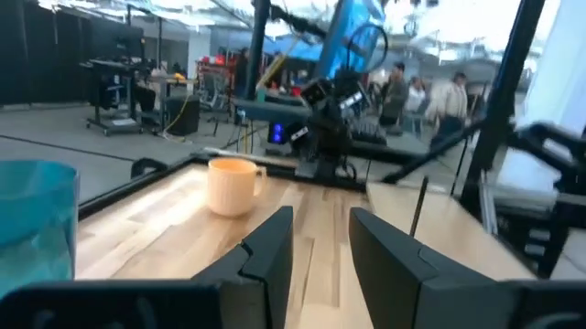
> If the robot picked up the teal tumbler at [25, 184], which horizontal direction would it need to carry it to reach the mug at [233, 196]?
Right.
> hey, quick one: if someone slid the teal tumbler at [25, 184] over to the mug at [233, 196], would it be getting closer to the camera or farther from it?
Farther.
